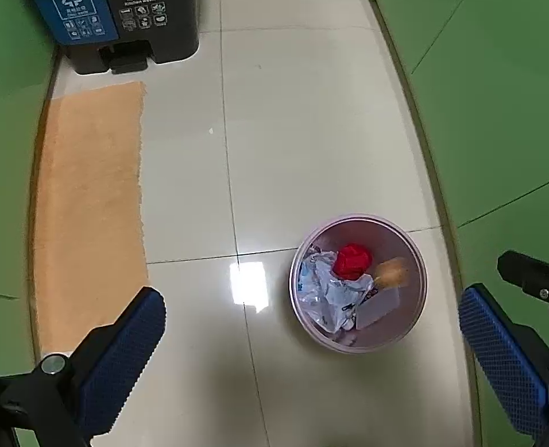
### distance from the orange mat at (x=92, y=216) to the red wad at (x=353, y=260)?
~54.5 cm

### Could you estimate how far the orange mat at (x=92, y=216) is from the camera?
~69.4 cm

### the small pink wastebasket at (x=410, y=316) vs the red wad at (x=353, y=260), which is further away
the red wad

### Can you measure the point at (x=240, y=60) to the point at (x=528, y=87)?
~66.4 cm

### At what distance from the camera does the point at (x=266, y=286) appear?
~69.5 cm

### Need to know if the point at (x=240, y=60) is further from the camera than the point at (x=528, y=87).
yep

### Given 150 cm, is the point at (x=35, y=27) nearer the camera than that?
yep

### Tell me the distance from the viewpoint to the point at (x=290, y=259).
~71.1 cm

